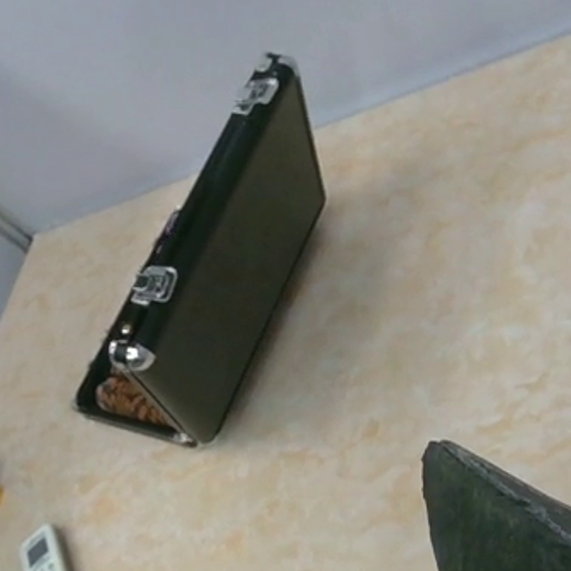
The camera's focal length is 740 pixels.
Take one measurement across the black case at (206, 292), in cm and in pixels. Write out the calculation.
Actual span: about 37.4 cm
Edges: (138, 431), (303, 99)
Span in pixels = sqrt((303 - 138)^2 + (431 - 99)^2) = 371 px
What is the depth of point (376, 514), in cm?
59.8
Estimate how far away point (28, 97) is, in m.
1.008
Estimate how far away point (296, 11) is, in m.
0.809
